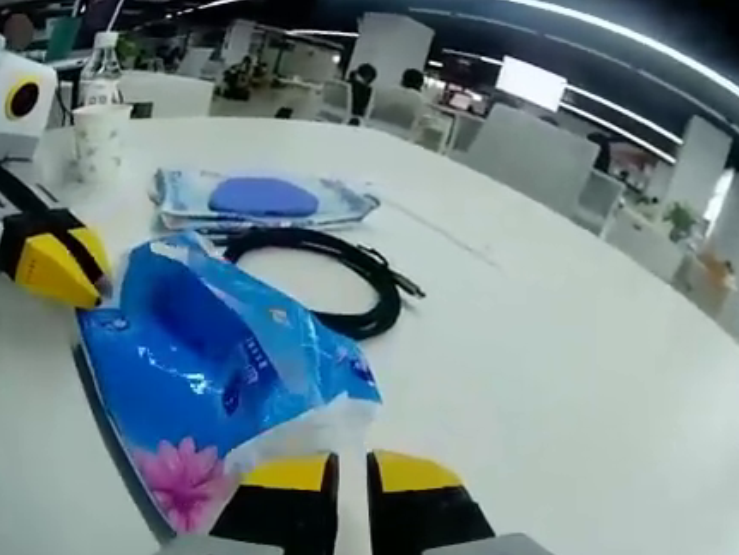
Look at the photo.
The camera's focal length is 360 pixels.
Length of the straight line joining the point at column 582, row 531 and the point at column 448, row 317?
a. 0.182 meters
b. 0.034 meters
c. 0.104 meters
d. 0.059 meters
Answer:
a
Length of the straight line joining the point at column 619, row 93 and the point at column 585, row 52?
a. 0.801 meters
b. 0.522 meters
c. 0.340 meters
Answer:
a
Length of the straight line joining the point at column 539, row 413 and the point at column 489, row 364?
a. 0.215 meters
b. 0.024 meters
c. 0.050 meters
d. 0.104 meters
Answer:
c
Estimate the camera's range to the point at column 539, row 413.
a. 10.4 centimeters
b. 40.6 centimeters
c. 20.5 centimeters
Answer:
c
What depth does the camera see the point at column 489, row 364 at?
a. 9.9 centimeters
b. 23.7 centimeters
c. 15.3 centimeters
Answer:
b
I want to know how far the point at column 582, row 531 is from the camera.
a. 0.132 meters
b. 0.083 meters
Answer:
a
